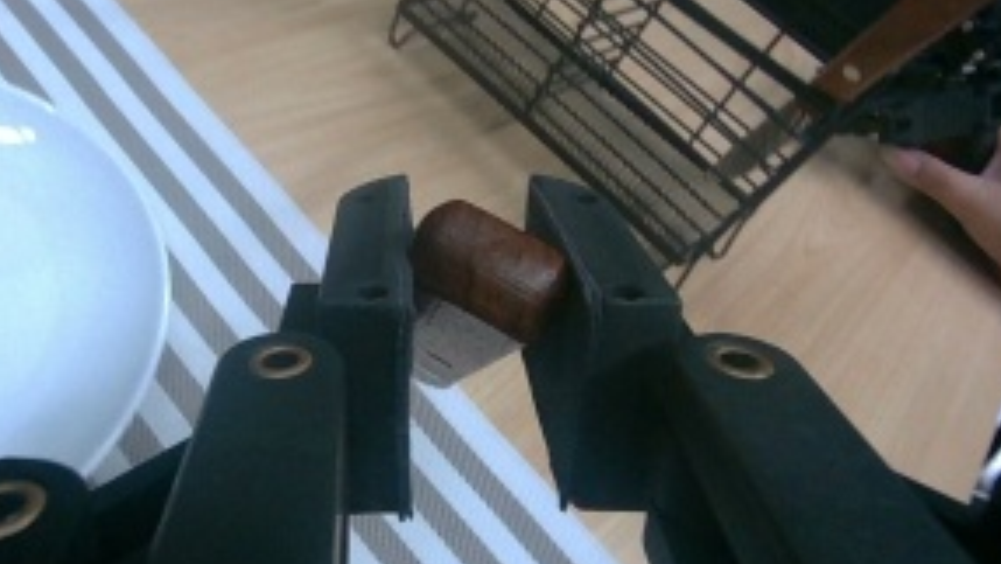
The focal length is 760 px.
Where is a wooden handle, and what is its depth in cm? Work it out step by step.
Pixel: (484, 264)
Opposite edges: (417, 230), (556, 304)
Apparent span = √((556 - 417)² + (304 - 230)²) = 157 px
Actual span ≈ 1.9 cm
Depth = focal length · actual span / apparent span = 760 · 1.9 / 157 = 9.2 cm
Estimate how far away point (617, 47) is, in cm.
51.3
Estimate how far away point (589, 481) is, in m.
0.082
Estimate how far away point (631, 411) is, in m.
0.080
